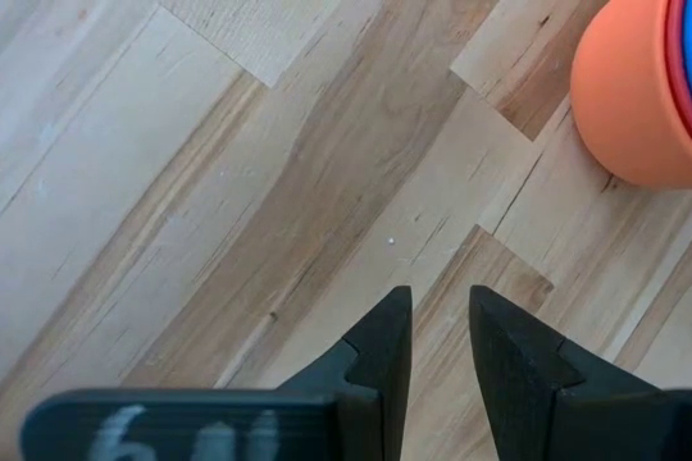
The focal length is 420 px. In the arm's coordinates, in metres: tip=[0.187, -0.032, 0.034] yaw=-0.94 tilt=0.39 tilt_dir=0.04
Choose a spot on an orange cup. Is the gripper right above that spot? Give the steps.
Orange cup: pixel (637, 138)
Where the gripper would land: (406, 282)
Error right in the image ≈ 0.066 m
Error up in the image ≈ 0.048 m
Image right, in the arm's axes = (cos(yaw), sin(yaw)) = (cos(-0.94), sin(-0.94)) = (0.590, -0.808)
Image up, in the arm's axes = (-sin(yaw), cos(yaw)) = (0.808, 0.590)
Move = error right * image right + error up * image up = 0.066 * (0.590, -0.808) + 0.048 * (0.808, 0.590) = (0.078, -0.025) m
Goal = tip + move = (0.187, -0.032) + (0.078, -0.025) = (0.265, -0.057) m
Length of the move = sqrt(0.078^2 + (-0.025)^2) = 0.082 m
Lined up (within 0.02 m)? 0.082 >= 0.02, so no
